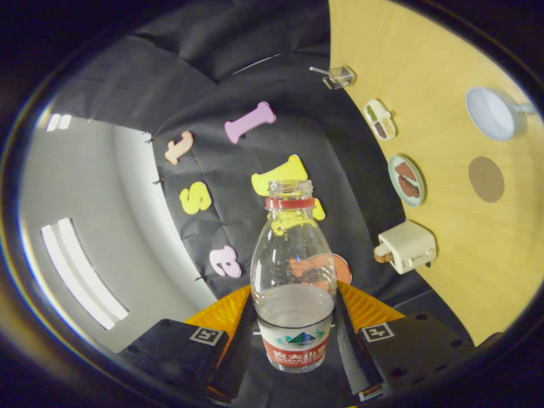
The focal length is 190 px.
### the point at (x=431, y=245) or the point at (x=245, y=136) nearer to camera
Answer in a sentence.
That's the point at (x=431, y=245).

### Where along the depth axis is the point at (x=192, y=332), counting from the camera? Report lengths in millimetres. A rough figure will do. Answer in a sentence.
The depth is 62mm.

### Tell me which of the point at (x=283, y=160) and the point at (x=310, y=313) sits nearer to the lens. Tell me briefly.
The point at (x=310, y=313), by the look of it.

